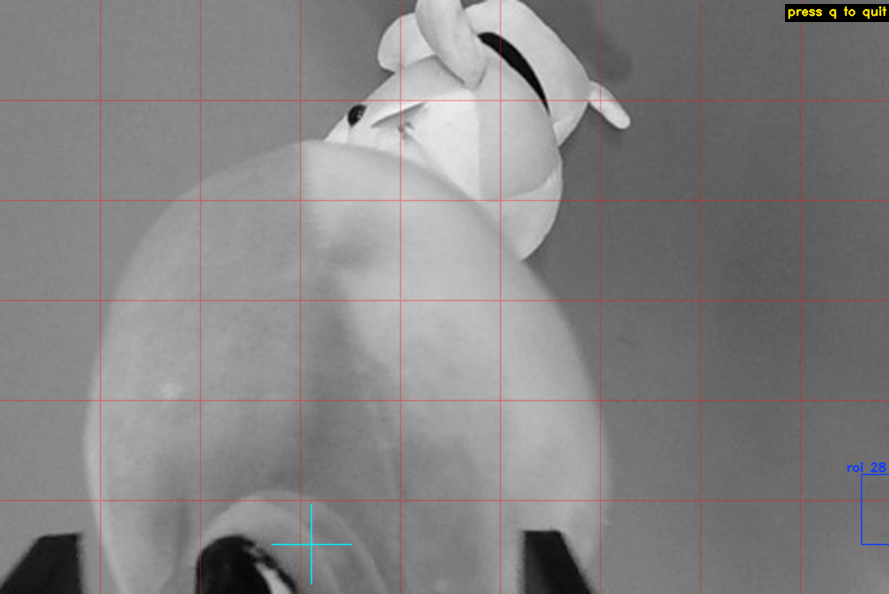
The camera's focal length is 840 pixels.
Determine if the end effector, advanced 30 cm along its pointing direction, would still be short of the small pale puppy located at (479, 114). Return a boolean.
False
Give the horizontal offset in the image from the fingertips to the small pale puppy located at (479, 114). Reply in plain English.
Just about 6.4 cm to the right.
